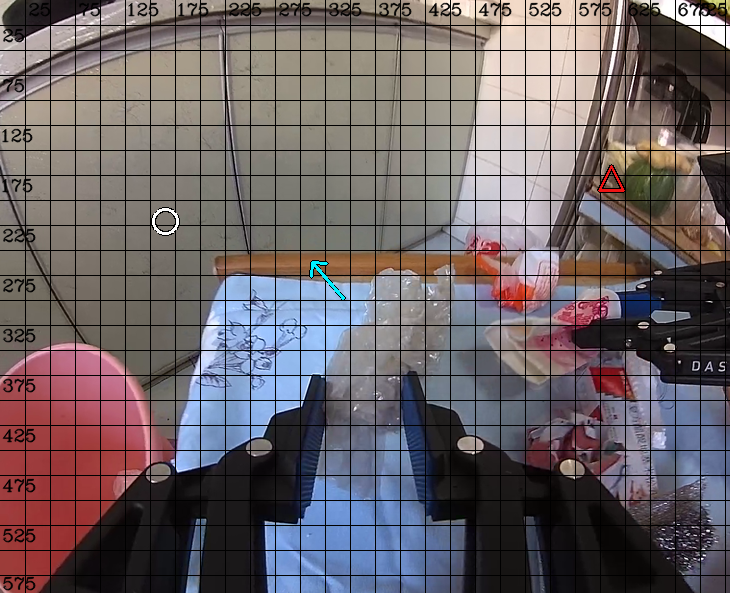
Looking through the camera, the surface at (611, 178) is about 17.4 in away.
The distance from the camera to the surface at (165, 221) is 20.2 in.
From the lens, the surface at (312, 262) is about 11.6 in away.
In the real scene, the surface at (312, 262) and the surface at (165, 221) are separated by 15.3 in, point to point.
